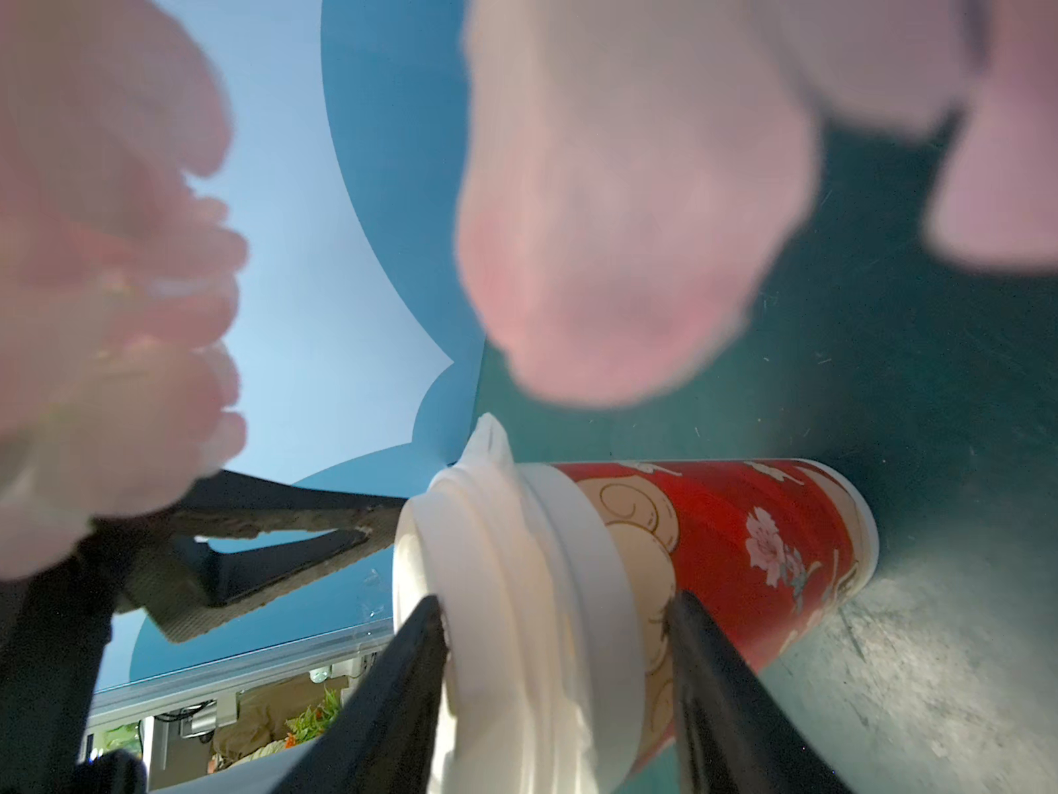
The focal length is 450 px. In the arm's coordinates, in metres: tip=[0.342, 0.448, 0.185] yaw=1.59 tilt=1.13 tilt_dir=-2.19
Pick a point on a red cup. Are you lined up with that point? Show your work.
Red cup: pixel (751, 533)
Where the gripper would land if lowered straight down: (805, 570)
Gap right in the picture ~ 0.003 m
Gap up in the picture ~ 0.015 m
Picture right, in the arm's axes = (cos(yaw), sin(yaw)) = (cos(1.59), sin(1.59)) = (-0.019, 1.000)
Picture up, in the arm's axes = (-sin(yaw), cos(yaw)) = (-1.000, -0.019)
Move = gap right * picture right + gap up * picture up = 0.003 * (-0.019, 1.000) + 0.015 * (-1.000, -0.019) = (-0.015, 0.003) m
New position = tip + move = (0.342, 0.448) + (-0.015, 0.003) = (0.327, 0.451) m
Length of the move = sqrt((-0.015)**2 + 0.003**2) = 0.015 m
Lined up (within 0.02 m)? 0.015 < 0.02, so yes
